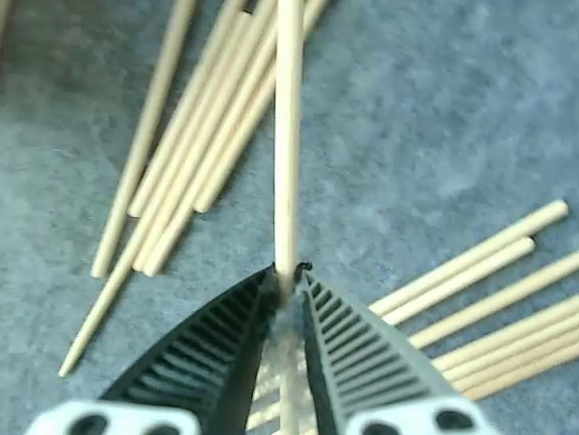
**Question:** I'm trying to figure out if the spot at pixel x=380, y=19 or the spot at pixel x=80, y=183 is closer to the camera. Which?
**Answer:** the spot at pixel x=380, y=19

**Question:** Where along the depth axis is the spot at pixel x=30, y=14, counting from the camera? Roughly is fine. Say it as you would aloud.
**Answer:** one hundred ninety-two millimetres

**Question:** How distant is the spot at pixel x=30, y=14 from the spot at pixel x=547, y=146? Roughly is fine. Say it as you would aloud.
**Answer:** two hundred fourteen millimetres

**Question:** The spot at pixel x=442, y=67 — depth? Roughly is fine. Say it as you would aloud.
**Answer:** one hundred sixty-six millimetres

**Question:** How far away does the spot at pixel x=547, y=146 sit from the point where this was shot? Roughly is fine. Say it as you would aloud.
**Answer:** one hundred sixty-six millimetres

**Question:** Estimate the distance between the camera and the spot at pixel x=527, y=363. Roughly is fine. Say it as you would aloud.
**Answer:** one hundred eighty millimetres

